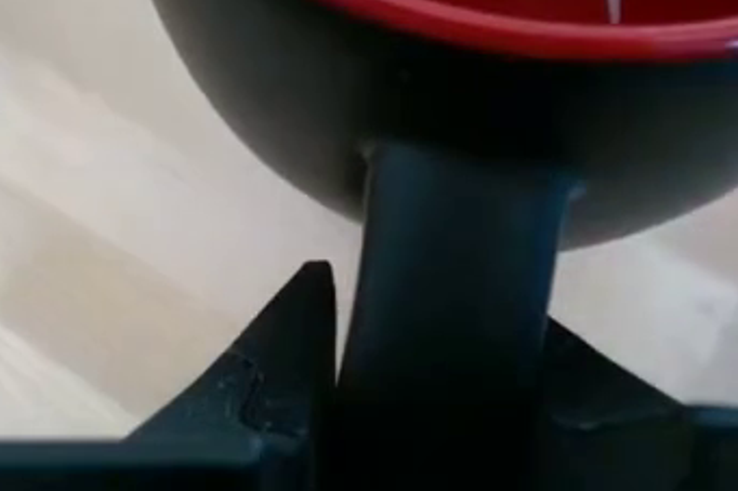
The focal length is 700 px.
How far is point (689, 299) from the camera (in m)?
0.228
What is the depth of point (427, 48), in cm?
6.2
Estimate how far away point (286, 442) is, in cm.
5.5
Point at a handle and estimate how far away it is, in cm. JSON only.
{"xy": [436, 416], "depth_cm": 7.2}
